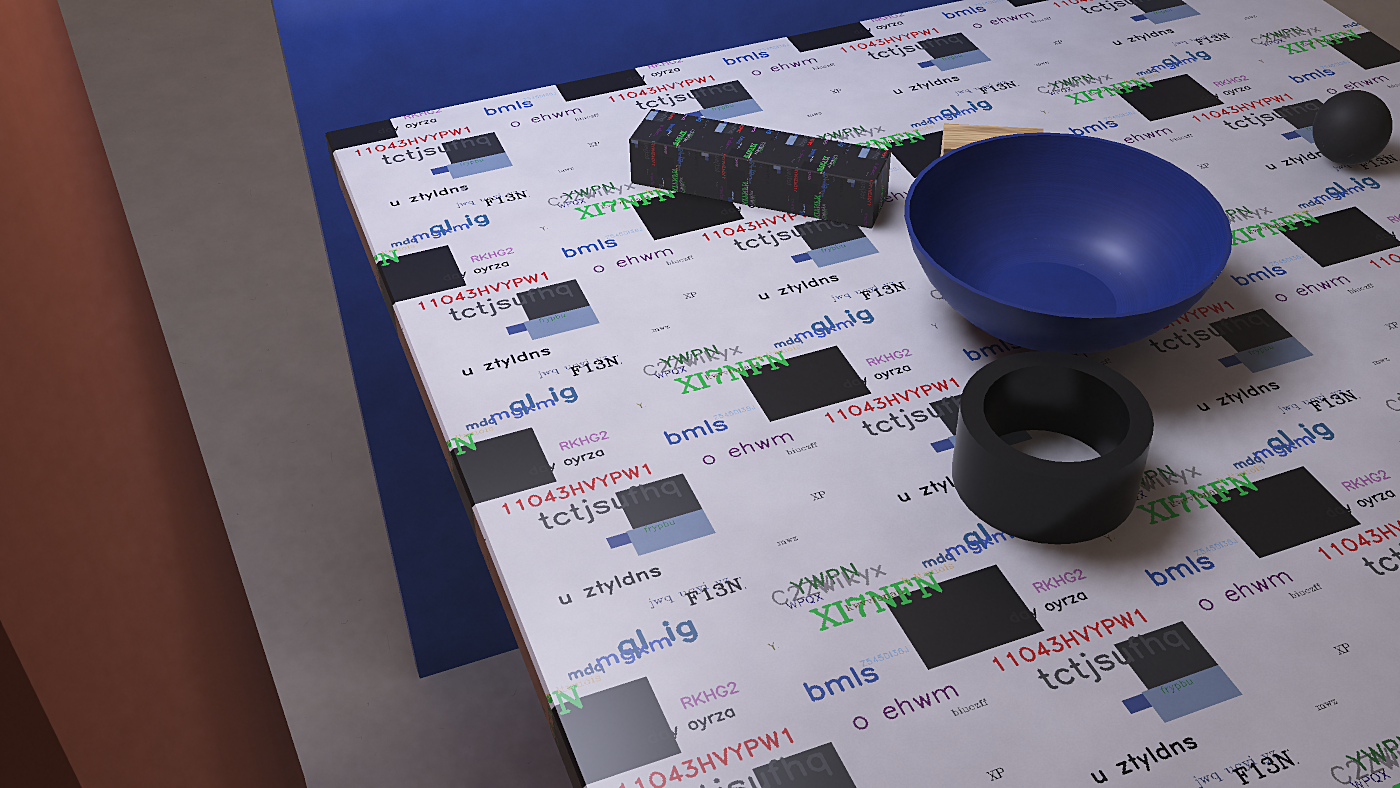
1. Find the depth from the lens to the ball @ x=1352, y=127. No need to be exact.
103 centimetres.
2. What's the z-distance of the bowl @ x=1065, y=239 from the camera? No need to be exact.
98 centimetres.
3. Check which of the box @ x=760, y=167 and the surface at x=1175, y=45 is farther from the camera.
The surface at x=1175, y=45.
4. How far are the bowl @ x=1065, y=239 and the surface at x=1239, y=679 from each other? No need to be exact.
35 centimetres.
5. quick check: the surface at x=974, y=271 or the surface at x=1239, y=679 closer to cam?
The surface at x=1239, y=679.
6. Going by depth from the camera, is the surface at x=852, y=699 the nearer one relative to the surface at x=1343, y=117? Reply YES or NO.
YES.
